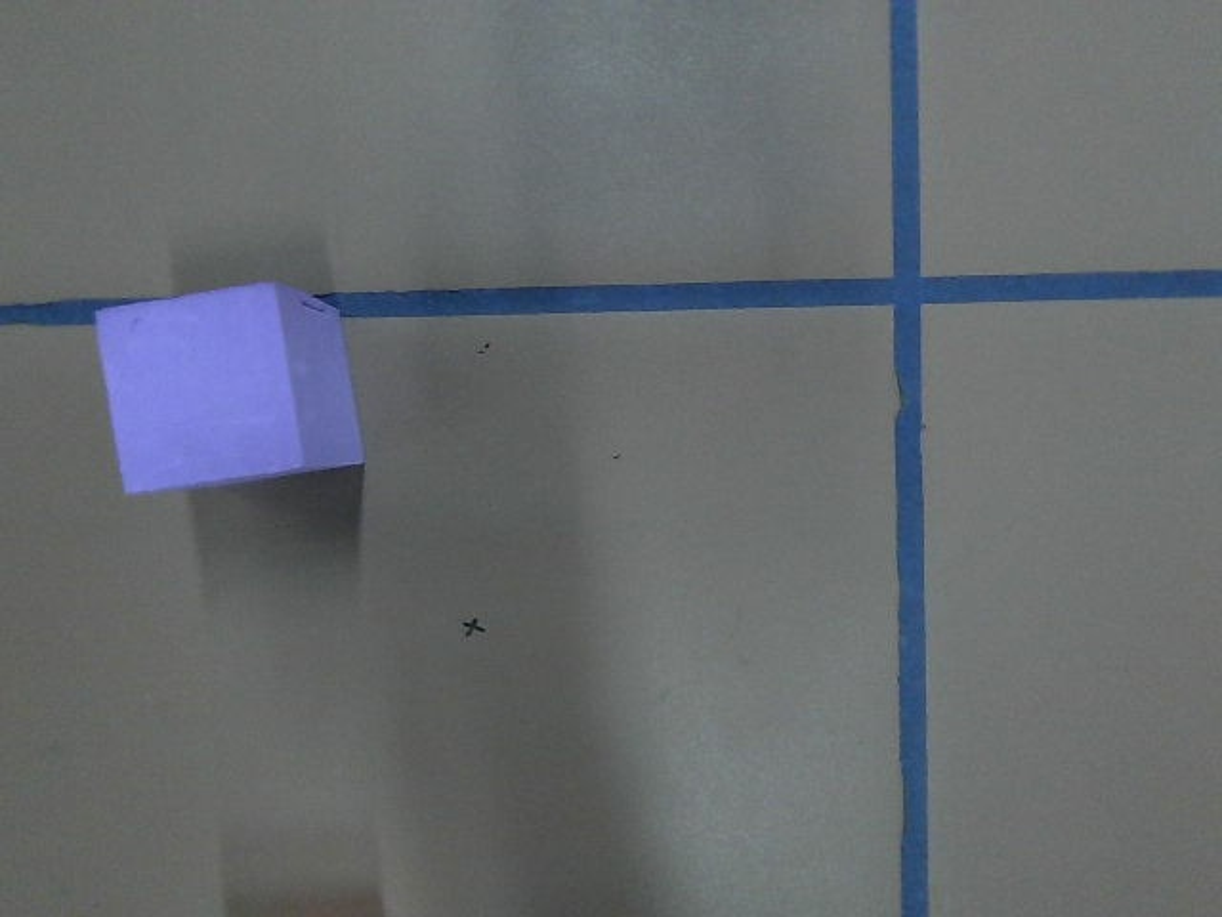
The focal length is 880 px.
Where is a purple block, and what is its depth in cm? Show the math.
Position in the image: (226, 381)
Edges: (110, 405), (348, 367)
Size in pixels = sqrt((348 - 110)^2 + (405 - 367)^2) = 241 px
Actual size ≈ 7.9 cm
Depth = focal length * actual size / size in pixels = 880 * 7.9 / 241 = 28.8 cm
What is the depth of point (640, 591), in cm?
33.4
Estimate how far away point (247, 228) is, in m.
0.336
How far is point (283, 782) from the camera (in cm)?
33.9
